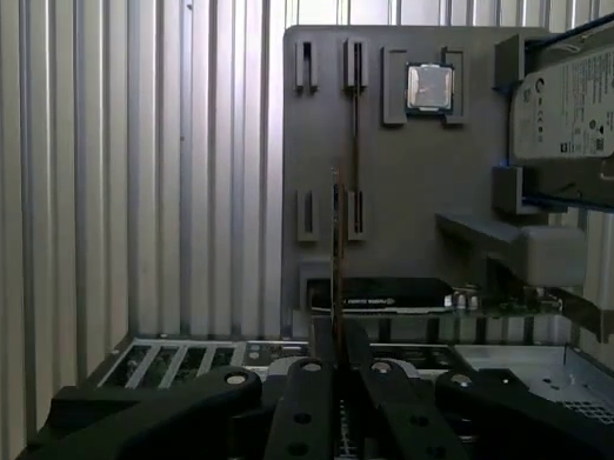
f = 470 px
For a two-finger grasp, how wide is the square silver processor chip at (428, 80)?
34 mm
